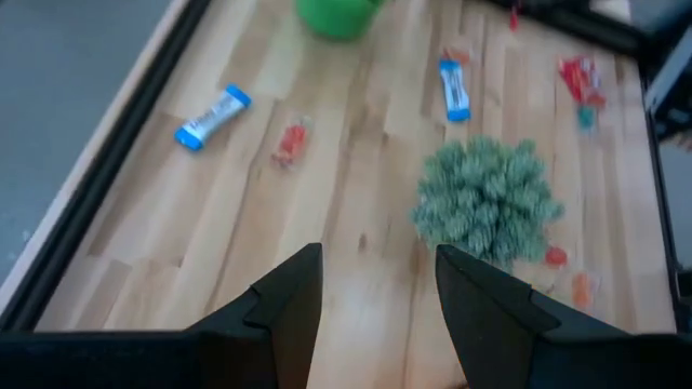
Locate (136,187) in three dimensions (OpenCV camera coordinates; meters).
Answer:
(-0.226, -0.011, 0.370)

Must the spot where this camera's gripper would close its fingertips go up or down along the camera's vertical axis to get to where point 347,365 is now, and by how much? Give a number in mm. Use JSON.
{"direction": "down", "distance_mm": 153}

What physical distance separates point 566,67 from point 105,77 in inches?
57.91

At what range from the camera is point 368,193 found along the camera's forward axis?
431 millimetres

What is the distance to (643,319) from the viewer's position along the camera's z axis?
1.509 feet

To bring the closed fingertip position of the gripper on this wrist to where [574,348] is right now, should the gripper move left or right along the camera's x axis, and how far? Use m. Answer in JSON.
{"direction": "right", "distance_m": 0.023}

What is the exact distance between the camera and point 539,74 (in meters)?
0.577

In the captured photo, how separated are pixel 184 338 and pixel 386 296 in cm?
37.4

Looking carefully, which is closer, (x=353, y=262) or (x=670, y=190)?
(x=353, y=262)

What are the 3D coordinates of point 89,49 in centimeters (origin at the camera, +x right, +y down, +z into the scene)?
(-98.6, -56.5, 131.3)

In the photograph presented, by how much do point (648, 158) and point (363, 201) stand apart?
0.499 m

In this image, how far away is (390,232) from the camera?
0.420 metres

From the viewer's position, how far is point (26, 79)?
1225mm

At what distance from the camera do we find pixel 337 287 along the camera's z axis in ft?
1.257

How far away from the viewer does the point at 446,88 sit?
0.506 m

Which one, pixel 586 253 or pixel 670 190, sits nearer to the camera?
pixel 586 253

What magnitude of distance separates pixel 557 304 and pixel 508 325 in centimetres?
1.1

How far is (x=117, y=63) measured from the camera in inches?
51.84

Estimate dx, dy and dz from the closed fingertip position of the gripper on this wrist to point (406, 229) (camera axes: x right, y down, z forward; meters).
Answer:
(0.059, 0.019, 0.316)

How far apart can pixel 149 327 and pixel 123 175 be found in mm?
161

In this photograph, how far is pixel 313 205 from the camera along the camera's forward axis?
40.9 centimetres

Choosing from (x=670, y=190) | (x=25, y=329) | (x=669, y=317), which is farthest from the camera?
(x=670, y=190)

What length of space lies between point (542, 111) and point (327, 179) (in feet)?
1.221

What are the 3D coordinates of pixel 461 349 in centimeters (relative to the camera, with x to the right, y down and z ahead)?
(2.9, 3.9, 8.9)

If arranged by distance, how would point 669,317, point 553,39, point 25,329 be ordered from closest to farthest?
point 25,329 < point 669,317 < point 553,39

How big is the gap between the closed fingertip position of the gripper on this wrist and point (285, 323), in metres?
0.050

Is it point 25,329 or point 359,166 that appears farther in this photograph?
point 359,166
